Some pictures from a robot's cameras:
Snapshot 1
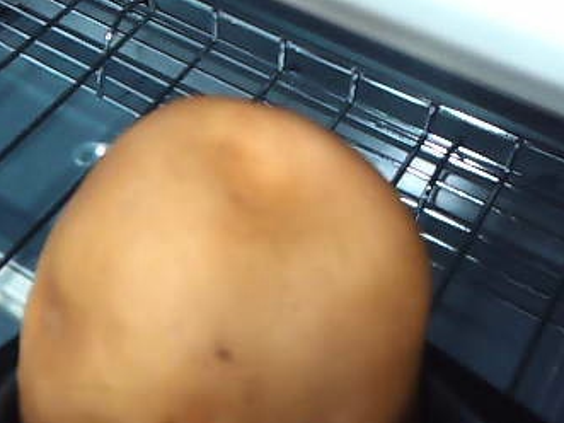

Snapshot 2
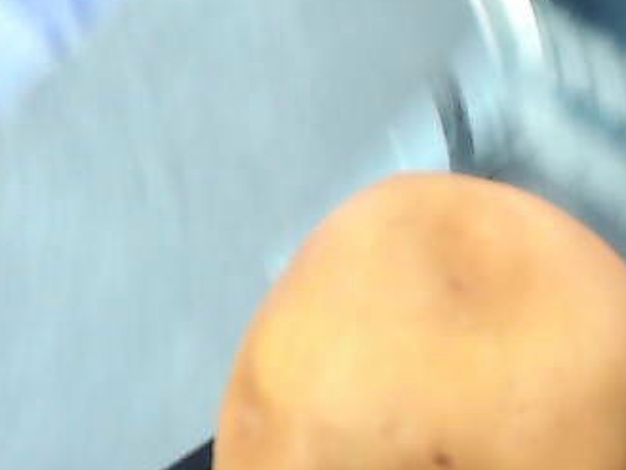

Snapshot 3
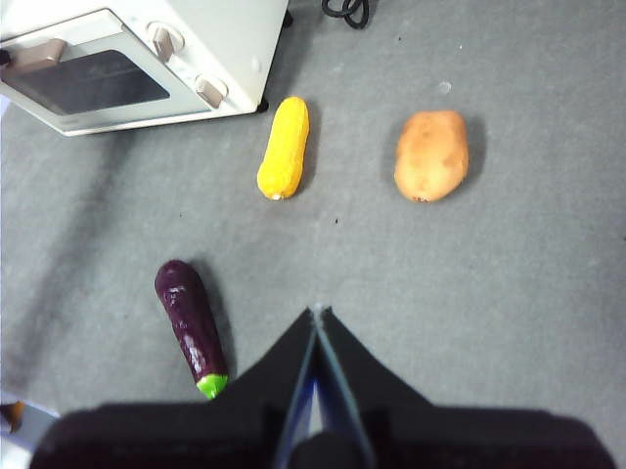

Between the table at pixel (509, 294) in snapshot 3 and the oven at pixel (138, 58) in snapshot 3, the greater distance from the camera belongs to the oven.
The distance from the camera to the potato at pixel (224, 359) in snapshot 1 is 0.087 m.
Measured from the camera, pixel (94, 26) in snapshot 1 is 0.344 m away.
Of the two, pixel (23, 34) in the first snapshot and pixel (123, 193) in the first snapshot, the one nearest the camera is pixel (123, 193) in the first snapshot.
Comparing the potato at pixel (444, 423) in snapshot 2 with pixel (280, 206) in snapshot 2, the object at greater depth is pixel (280, 206) in snapshot 2.
